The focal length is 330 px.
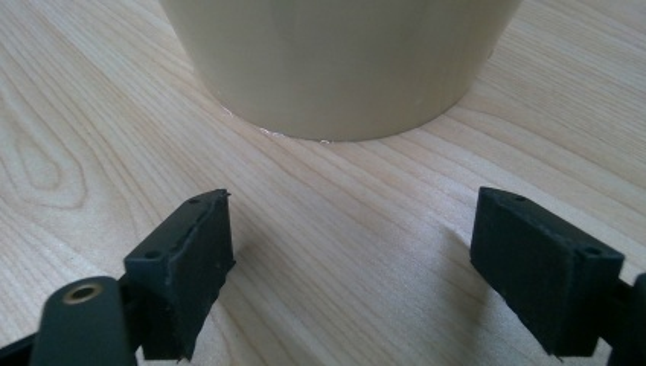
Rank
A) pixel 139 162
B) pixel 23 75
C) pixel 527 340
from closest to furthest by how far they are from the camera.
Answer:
pixel 527 340, pixel 139 162, pixel 23 75

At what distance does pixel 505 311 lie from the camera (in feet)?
0.312

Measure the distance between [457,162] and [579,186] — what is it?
0.042 metres

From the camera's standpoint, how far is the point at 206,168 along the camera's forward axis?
0.120 meters

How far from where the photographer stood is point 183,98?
0.450ft

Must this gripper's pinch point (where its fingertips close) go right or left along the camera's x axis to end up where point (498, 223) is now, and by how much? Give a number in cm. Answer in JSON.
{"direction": "right", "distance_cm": 3.3}

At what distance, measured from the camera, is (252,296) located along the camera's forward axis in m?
0.098

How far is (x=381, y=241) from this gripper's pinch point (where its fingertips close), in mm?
17

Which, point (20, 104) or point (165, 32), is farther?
point (165, 32)

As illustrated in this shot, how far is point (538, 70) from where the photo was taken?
14.4 centimetres

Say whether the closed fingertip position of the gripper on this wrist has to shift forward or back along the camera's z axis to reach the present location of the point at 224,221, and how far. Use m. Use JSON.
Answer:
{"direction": "back", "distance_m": 0.028}

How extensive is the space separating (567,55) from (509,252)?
125 mm

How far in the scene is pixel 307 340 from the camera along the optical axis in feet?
0.301

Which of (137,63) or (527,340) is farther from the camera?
(137,63)

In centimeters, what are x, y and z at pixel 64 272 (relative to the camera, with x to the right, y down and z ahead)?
(-7.9, 2.8, 10.1)

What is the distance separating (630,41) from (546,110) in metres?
0.066

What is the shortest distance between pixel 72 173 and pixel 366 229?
0.107 meters

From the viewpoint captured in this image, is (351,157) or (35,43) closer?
(351,157)

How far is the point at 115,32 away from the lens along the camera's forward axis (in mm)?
159

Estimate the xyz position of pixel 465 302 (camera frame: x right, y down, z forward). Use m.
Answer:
(0.042, 0.035, 0.097)

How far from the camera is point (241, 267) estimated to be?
0.335ft

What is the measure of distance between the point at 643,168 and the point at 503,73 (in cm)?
6.1

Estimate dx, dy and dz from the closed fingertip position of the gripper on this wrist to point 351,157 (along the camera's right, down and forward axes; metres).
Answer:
(0.002, -0.016, 0.010)

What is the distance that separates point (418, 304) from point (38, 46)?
19.7 cm

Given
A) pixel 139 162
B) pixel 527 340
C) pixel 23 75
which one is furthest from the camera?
pixel 23 75

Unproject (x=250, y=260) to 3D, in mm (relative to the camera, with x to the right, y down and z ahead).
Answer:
(-22, 24, 103)

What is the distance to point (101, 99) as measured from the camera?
0.137 metres
